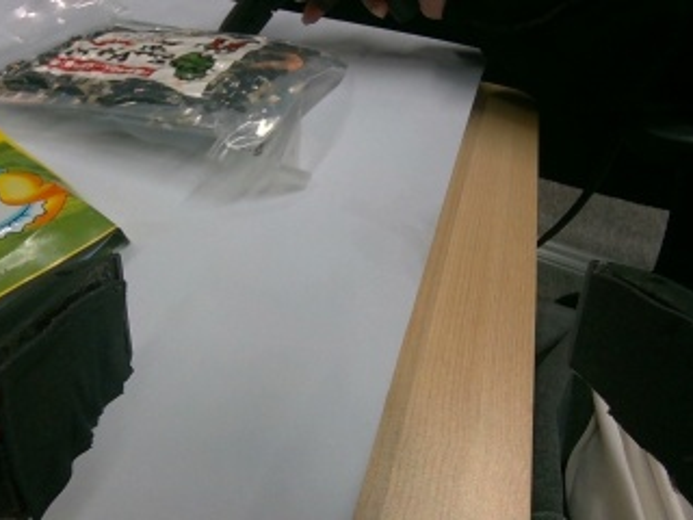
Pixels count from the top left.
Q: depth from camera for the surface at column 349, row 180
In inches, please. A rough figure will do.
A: 10 in
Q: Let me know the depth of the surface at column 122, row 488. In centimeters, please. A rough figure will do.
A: 13 cm
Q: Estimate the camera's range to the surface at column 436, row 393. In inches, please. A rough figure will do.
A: 8 in
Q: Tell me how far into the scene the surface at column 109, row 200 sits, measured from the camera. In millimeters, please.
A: 221 mm
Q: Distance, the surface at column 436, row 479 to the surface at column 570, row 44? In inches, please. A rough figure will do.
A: 13 in
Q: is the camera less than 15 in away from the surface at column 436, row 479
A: yes
